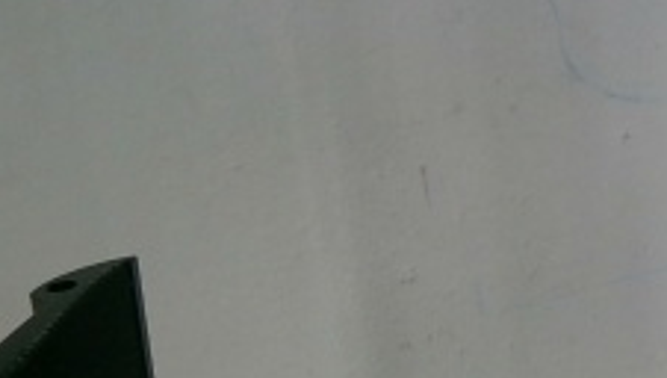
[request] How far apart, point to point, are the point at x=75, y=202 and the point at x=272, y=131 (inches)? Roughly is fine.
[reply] ~3 inches
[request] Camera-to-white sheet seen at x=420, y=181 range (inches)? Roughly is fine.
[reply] ~10 inches
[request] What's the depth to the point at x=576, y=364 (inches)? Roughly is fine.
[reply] ~10 inches
